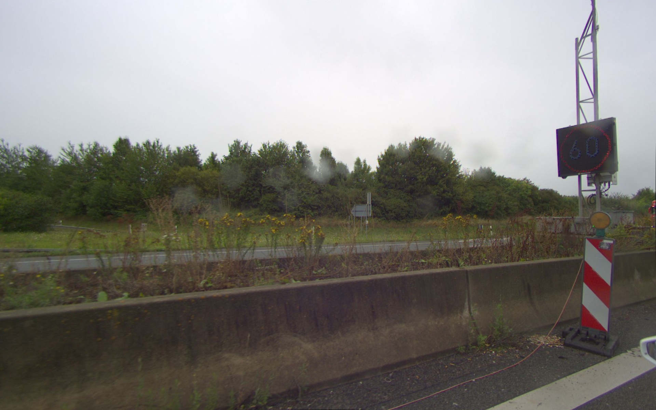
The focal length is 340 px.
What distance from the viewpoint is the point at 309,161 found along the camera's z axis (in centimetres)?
5106

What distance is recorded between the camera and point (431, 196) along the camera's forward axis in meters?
45.6

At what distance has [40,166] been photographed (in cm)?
5614

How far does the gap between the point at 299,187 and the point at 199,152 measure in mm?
24880

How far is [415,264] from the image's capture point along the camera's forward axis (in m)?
5.16

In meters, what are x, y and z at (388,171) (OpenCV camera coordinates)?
(8.21, -4.94, 47.85)

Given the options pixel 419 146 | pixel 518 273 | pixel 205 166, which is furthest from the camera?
pixel 205 166

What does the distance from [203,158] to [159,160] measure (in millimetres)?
7089

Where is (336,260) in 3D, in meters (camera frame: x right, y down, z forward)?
(0.09, 0.80, 5.21)

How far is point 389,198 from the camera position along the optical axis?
147 feet

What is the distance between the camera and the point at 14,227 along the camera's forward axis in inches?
1063

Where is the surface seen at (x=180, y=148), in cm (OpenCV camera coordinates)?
(-2449, -925, 5476)

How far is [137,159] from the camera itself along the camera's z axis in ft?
153

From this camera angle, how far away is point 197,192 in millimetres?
47013

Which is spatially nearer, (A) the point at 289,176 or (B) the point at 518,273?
(B) the point at 518,273

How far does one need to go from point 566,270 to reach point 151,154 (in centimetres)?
5388

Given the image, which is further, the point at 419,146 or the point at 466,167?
the point at 466,167

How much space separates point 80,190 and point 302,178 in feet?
105

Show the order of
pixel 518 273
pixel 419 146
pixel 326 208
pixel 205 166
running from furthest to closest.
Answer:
pixel 205 166 > pixel 419 146 > pixel 326 208 > pixel 518 273

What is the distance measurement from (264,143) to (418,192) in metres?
22.9

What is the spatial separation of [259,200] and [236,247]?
42.8 m

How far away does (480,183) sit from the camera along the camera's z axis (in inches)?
1962
